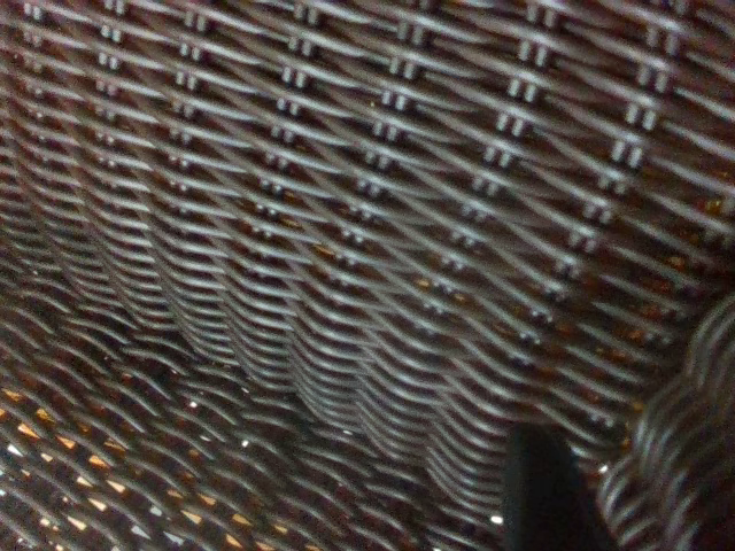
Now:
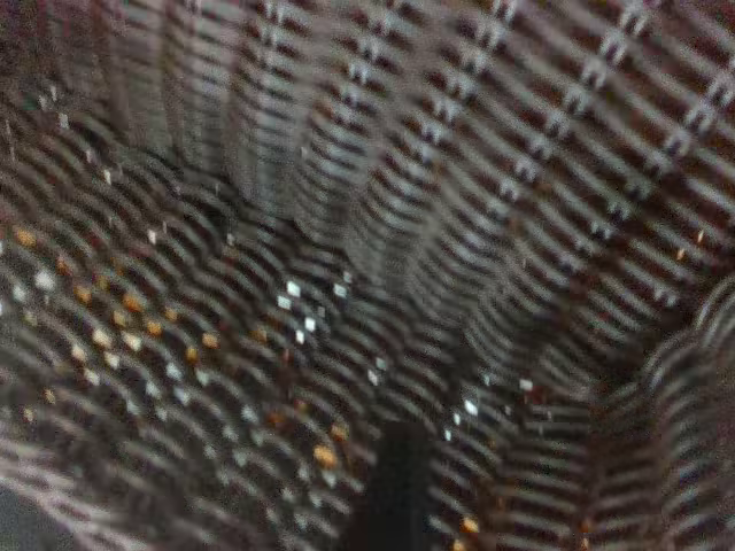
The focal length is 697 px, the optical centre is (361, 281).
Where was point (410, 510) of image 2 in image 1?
on the gripper
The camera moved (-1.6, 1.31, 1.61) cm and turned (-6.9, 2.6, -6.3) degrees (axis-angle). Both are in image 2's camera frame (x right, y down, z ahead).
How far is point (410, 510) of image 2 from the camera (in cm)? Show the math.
In image 1: it moves with the camera, so can't triangulate
Estimated depth: about 9.5 cm
